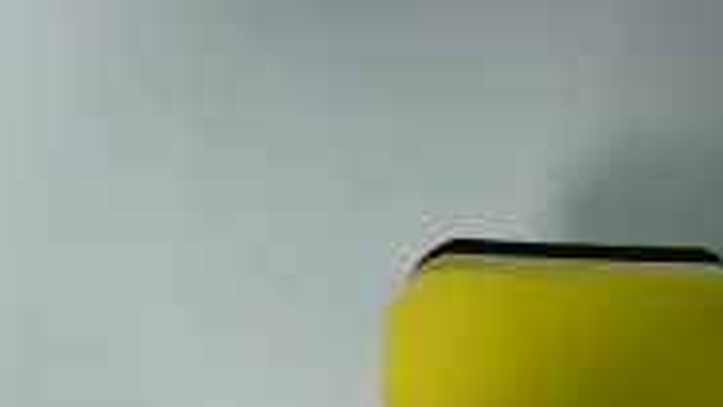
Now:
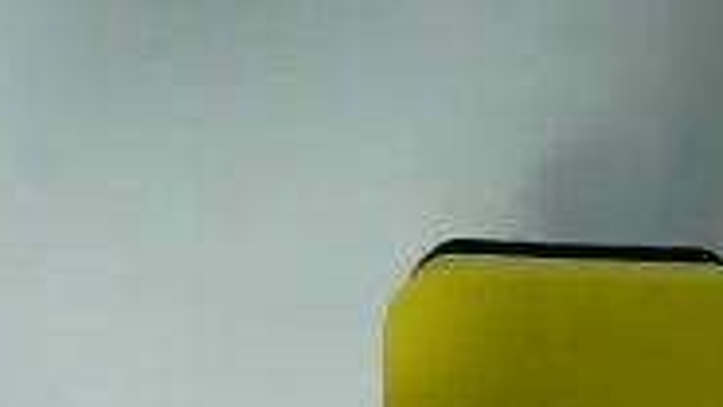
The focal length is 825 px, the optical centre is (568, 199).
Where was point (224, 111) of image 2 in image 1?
[116, 111]
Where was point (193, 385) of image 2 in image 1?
[40, 345]
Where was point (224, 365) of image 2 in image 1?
[67, 335]
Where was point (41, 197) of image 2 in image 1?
out of view
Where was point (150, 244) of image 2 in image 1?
[35, 214]
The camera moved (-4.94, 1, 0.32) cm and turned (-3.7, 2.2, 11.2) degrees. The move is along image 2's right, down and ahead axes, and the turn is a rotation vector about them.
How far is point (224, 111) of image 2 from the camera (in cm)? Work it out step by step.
Same point in image 1: (116, 111)
Lens distortion: too large to triangulate
Depth by eye ≈ 19.1 cm
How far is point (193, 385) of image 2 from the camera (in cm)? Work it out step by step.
Same point in image 1: (40, 345)
Lens distortion: too large to triangulate
Depth by eye ≈ 18.1 cm
